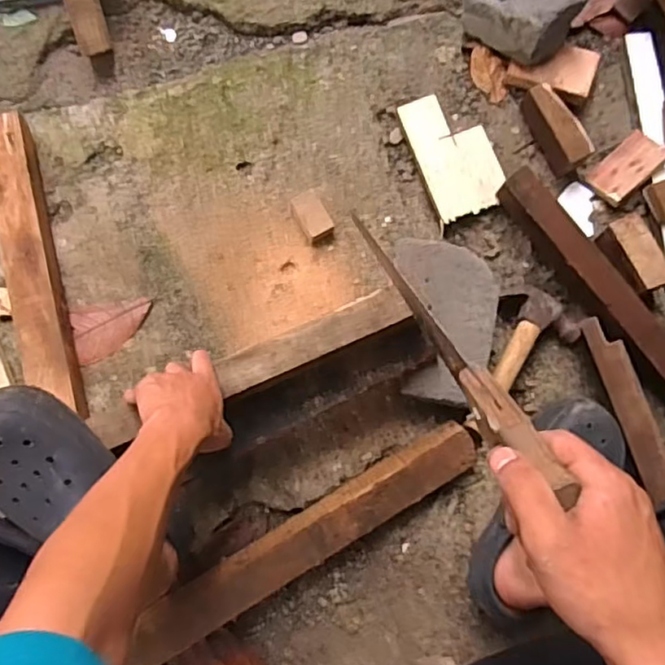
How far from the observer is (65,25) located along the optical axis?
89.7cm

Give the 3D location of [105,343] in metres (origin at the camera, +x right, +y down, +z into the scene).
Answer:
(-0.312, 0.016, 0.803)

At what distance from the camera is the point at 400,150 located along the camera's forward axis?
885 mm

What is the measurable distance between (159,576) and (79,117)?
25.53 inches

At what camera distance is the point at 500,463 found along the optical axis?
13.61 inches

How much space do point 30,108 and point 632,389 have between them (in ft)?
2.96

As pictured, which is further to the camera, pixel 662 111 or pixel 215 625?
pixel 662 111

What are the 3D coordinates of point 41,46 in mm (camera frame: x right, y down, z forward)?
(-438, -424, 889)

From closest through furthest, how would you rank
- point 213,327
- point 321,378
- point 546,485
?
point 546,485 < point 321,378 < point 213,327

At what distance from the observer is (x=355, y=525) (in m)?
0.75

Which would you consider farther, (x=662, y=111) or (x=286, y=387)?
(x=662, y=111)

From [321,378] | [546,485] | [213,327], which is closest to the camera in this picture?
[546,485]

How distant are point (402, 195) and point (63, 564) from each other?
674 mm

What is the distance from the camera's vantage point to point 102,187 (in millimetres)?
846

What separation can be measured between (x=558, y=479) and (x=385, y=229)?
1.864ft

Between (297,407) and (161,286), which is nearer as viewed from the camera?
(297,407)

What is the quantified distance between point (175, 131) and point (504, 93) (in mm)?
465

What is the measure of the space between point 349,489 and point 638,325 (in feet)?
1.34

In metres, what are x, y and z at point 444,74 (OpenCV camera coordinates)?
(0.152, -0.363, 0.893)

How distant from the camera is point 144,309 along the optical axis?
2.667 feet

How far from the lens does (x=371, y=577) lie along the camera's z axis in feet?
2.62

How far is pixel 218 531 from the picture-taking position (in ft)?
2.54

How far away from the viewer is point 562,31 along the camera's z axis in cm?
84.6
